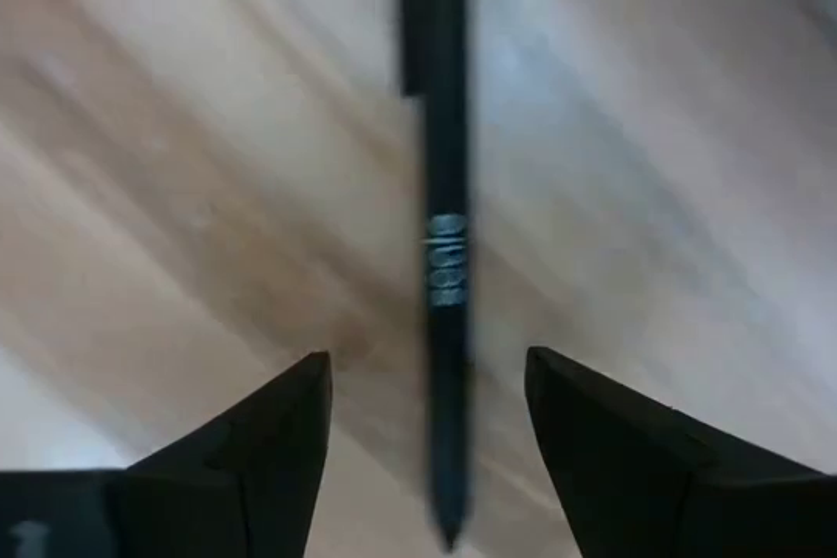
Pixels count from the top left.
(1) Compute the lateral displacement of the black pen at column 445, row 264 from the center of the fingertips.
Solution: right: 0.3 cm
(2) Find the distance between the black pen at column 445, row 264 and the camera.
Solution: 10.4 cm
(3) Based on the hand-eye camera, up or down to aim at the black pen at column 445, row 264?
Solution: up
